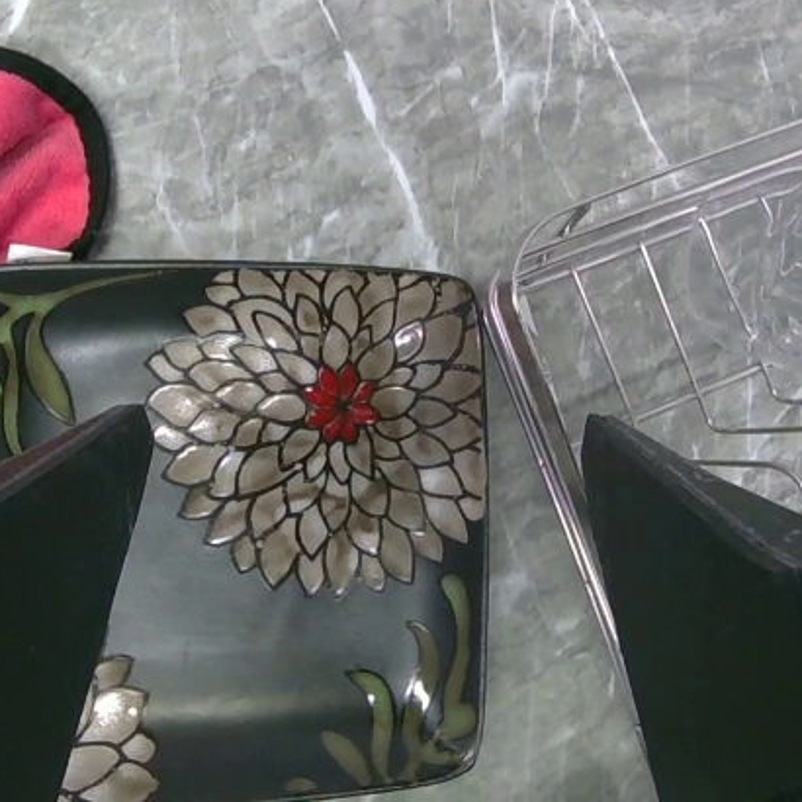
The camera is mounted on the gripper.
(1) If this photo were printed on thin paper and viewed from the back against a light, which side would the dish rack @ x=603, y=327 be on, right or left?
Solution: Left
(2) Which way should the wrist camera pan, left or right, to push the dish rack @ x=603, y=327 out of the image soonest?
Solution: Left
